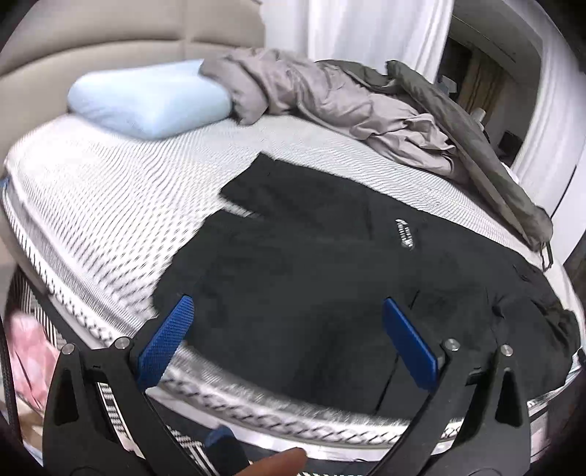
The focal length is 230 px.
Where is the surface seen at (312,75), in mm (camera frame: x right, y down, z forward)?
(98, -631, 712)

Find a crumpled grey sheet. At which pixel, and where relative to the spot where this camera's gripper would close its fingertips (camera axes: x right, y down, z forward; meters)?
(329,98), offset (0.151, -0.527, 0.554)

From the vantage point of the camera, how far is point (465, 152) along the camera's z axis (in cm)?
59.6

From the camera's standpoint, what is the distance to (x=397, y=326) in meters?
0.092

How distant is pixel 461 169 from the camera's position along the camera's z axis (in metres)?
0.642

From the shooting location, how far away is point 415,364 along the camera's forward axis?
71mm

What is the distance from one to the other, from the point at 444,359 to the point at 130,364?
0.372 ft

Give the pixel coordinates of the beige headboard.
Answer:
[109,33]

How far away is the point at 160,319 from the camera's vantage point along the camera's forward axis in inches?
3.27

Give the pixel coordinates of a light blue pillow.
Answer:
(150, 97)

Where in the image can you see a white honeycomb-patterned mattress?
[109, 204]

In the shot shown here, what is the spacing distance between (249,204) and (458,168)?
0.807 meters

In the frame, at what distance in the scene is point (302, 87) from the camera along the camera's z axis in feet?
2.221

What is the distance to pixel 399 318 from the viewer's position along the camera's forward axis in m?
0.091

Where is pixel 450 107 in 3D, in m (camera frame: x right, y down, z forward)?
(0.677, -0.540, 0.641)

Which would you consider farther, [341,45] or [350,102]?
[341,45]

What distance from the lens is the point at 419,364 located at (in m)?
0.067

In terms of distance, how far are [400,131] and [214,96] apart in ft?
2.014

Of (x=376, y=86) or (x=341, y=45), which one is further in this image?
(x=341, y=45)

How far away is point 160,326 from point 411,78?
1.252m

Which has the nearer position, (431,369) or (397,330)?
(431,369)
